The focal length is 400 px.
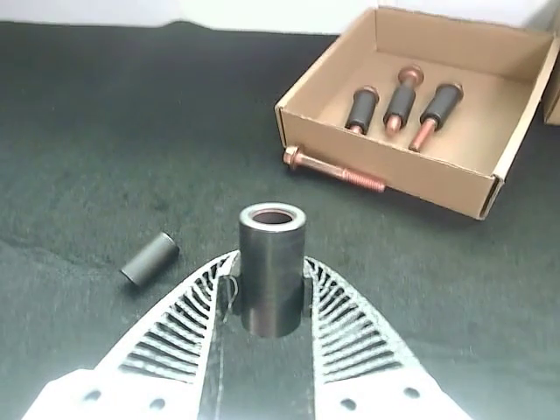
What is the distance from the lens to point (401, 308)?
0.233 m

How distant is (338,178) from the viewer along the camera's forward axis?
0.992 feet

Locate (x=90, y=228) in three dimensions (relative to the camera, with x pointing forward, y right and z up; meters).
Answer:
(0.320, -0.150, -0.019)

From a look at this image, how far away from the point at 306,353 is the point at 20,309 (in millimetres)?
209

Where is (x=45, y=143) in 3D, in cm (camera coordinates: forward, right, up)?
(39.6, -23.1, 6.1)

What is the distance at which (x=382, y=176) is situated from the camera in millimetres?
282

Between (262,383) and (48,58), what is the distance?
0.501 metres

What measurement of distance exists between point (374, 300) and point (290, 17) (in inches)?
12.36

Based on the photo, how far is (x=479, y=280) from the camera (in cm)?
23.5

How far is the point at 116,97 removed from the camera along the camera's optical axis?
425 mm

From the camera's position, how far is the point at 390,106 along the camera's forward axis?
314 millimetres

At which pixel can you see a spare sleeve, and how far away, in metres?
(149,259), 0.270 metres

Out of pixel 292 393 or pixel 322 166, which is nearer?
pixel 292 393

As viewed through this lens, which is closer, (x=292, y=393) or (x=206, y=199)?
(x=292, y=393)

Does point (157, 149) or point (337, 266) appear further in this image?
point (157, 149)

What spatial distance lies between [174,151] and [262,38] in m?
0.180

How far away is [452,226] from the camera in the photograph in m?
0.261

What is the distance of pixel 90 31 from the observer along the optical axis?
1.748ft

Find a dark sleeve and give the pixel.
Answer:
(272, 267)
